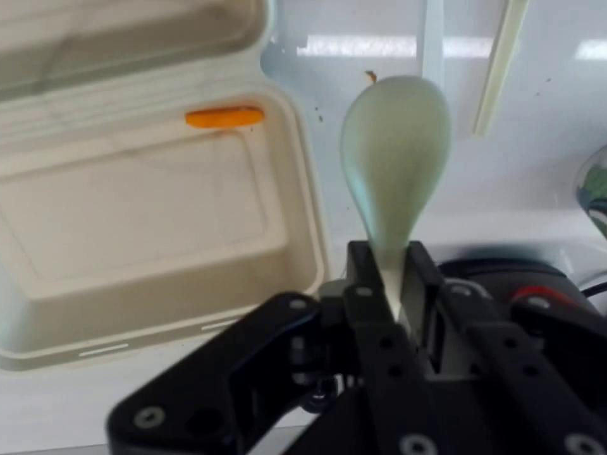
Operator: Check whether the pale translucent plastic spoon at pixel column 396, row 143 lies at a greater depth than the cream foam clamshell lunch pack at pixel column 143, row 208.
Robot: nope
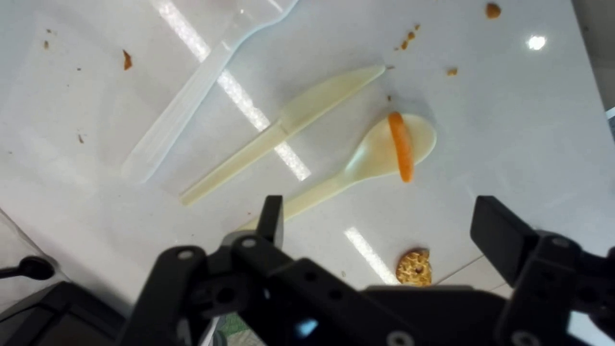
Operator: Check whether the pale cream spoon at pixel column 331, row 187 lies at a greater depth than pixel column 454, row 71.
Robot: yep
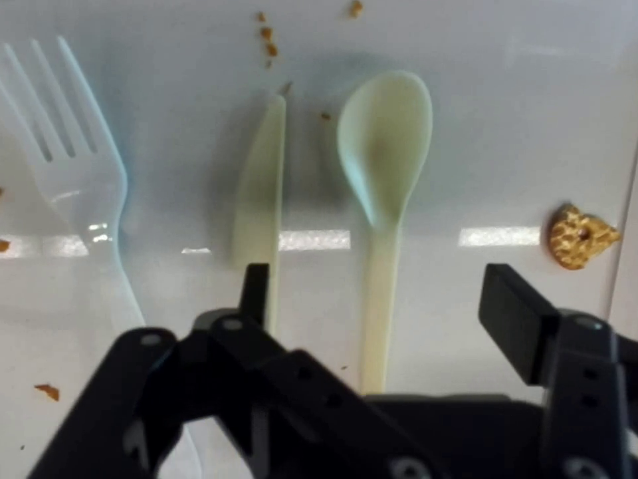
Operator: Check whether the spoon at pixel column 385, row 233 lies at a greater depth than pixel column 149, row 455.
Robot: yep
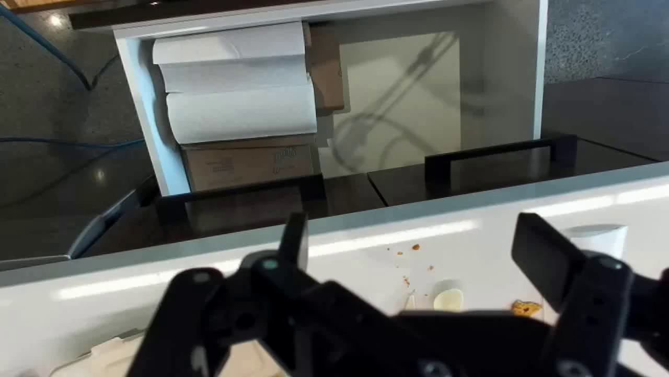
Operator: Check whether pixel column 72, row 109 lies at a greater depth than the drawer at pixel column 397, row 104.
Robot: yep
